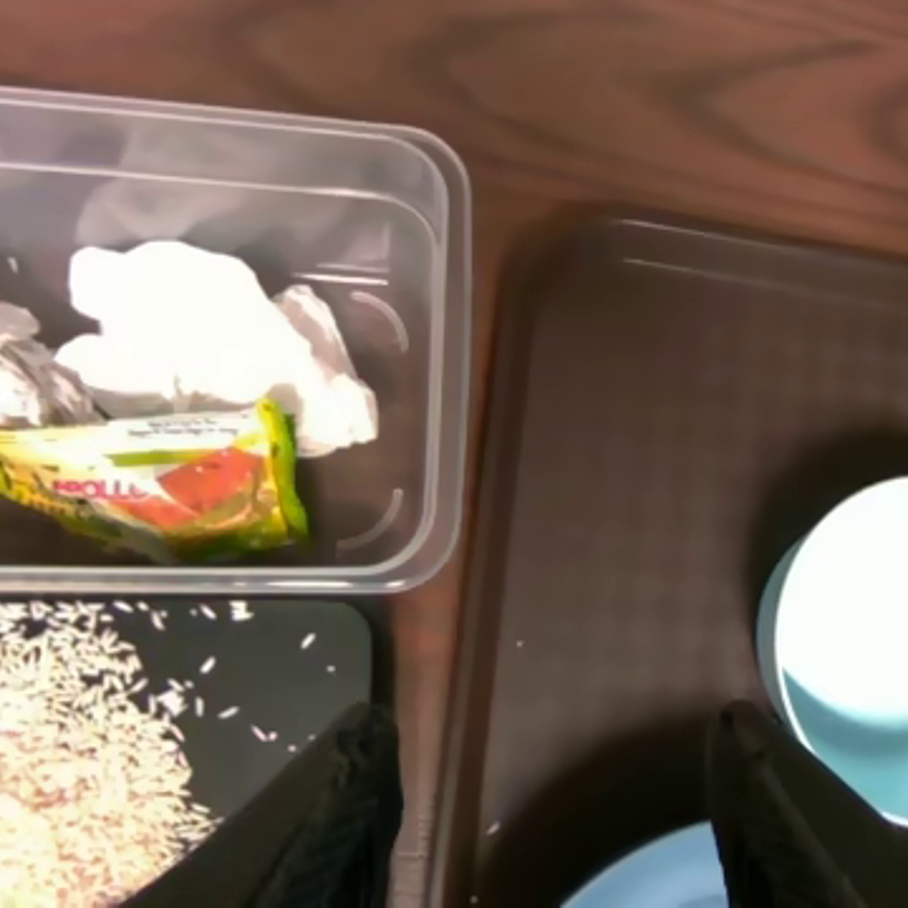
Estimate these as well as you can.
fingertip distance (the wrapper): 8.5in
